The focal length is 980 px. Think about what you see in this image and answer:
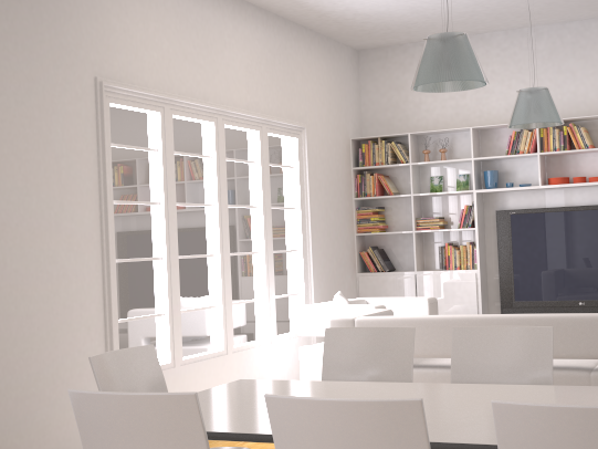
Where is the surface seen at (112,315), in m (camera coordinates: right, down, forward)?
(-1.24, 0.60, 6.48)

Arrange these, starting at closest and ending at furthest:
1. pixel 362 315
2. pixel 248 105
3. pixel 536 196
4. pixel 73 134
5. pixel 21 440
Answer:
pixel 21 440 → pixel 73 134 → pixel 362 315 → pixel 248 105 → pixel 536 196

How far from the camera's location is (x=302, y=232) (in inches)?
370

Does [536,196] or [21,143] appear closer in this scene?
[21,143]

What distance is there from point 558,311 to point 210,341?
3.94 meters

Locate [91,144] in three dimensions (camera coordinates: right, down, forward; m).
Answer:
(-1.37, -0.53, 6.43)

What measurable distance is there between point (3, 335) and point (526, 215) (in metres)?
6.03

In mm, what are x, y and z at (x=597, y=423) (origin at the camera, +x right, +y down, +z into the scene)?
(731, 486, 2409)

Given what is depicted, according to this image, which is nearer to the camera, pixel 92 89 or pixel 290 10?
pixel 92 89

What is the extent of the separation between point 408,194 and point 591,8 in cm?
268

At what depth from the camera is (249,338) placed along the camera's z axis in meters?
8.39

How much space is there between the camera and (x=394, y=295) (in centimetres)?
1041

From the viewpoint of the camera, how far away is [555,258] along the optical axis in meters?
9.91

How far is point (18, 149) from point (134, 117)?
4.39 ft

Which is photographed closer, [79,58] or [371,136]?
[79,58]

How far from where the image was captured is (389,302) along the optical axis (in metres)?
8.80

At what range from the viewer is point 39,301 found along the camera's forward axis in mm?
5888

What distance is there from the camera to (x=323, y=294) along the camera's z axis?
975cm

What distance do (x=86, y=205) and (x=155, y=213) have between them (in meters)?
0.88

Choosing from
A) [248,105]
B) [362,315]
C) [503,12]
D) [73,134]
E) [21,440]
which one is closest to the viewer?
[21,440]

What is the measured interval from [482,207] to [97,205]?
4989 millimetres

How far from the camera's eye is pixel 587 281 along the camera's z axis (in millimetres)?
9782

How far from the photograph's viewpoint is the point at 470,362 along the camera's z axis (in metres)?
4.61
